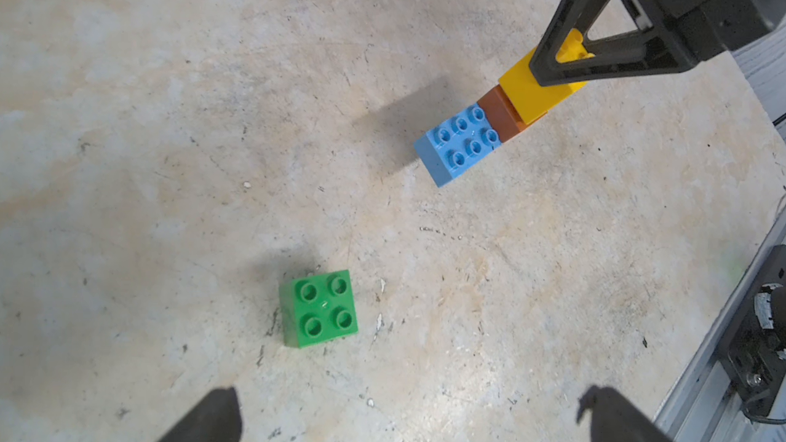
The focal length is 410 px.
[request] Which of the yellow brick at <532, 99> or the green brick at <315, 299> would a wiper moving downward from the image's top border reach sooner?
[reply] the yellow brick
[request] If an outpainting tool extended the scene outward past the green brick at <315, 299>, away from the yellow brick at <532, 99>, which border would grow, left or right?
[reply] left
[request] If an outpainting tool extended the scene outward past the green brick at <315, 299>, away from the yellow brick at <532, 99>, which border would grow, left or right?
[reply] left
